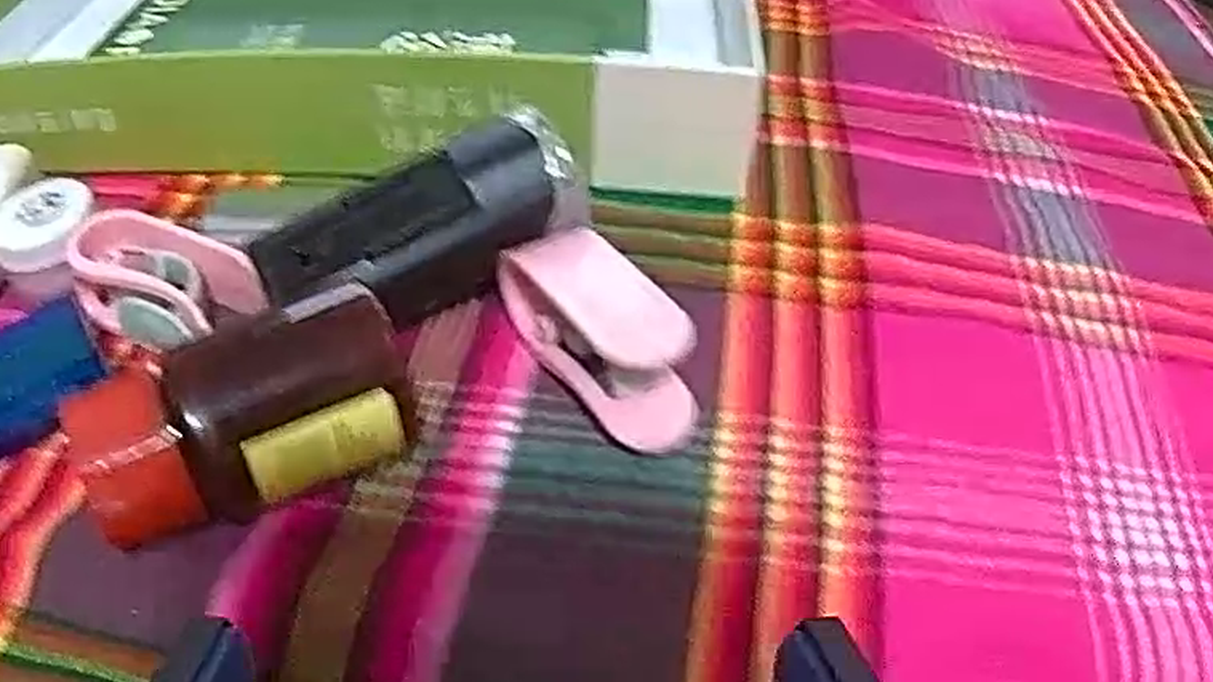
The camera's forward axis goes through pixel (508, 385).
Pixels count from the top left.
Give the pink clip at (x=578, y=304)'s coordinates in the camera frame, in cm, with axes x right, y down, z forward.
(1.3, -1.4, 17.1)
